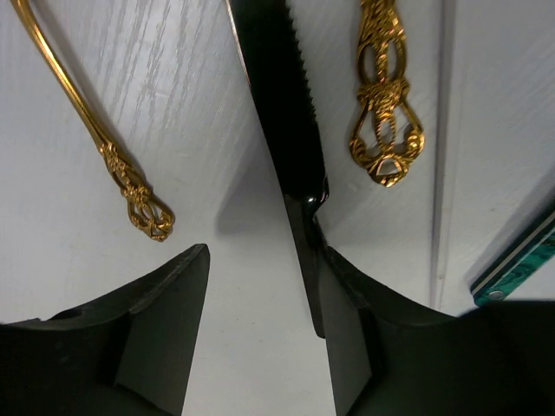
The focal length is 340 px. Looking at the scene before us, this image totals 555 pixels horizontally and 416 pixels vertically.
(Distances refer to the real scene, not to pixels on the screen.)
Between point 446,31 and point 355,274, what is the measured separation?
7.6 cm

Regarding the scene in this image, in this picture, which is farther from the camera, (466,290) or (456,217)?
(466,290)

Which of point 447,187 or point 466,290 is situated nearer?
point 447,187

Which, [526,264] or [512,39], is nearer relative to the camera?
[512,39]

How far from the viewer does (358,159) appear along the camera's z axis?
12.4 centimetres

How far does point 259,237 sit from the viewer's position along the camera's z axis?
15.8 centimetres

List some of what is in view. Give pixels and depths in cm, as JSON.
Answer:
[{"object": "black knife", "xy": [277, 113], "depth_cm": 11.5}]

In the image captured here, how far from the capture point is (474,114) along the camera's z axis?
11.2 centimetres

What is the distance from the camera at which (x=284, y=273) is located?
0.566 feet

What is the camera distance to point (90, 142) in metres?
0.132

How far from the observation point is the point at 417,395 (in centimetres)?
5.2

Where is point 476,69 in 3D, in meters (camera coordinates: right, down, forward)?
(0.062, -0.044, 0.103)

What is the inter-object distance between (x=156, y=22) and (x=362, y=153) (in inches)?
3.14

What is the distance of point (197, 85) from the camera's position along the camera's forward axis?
114 millimetres

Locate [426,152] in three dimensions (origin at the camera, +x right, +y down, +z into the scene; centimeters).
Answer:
(5.5, -2.2, 12.2)

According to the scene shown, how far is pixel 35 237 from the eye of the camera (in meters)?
0.173

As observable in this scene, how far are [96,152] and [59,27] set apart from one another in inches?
1.79

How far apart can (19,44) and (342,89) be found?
4.22 inches
